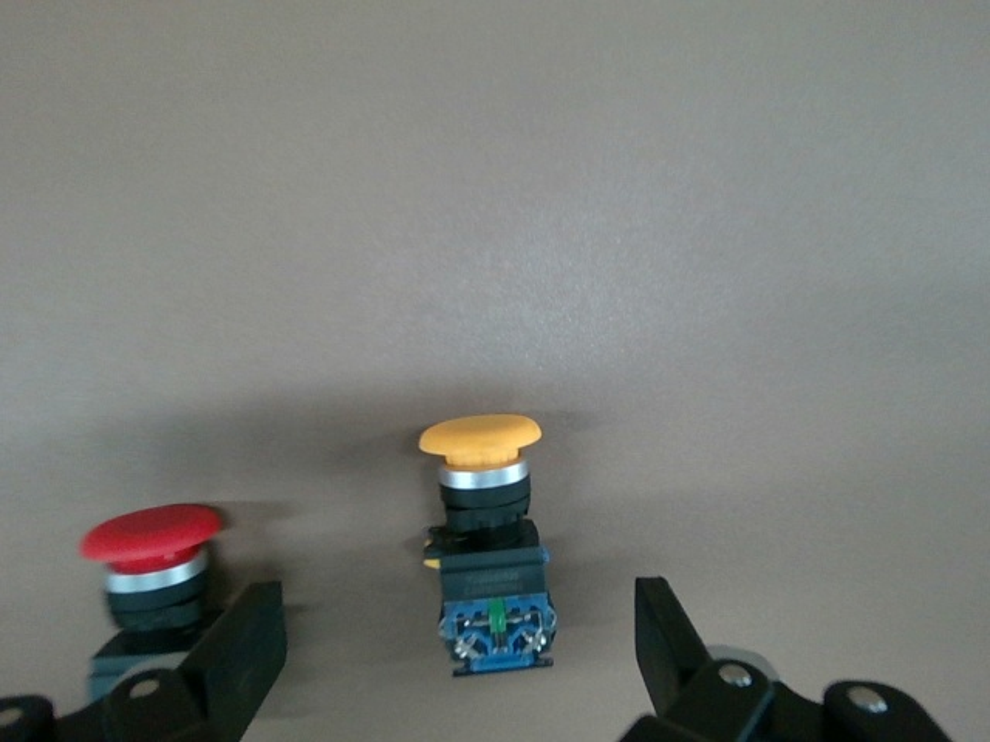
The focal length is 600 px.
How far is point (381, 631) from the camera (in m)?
0.213
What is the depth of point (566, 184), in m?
0.210
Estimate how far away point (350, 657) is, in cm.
21.3
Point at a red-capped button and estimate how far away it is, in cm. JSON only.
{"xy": [152, 540], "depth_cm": 18.8}
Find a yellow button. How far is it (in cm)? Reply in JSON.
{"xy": [483, 441], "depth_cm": 19.3}
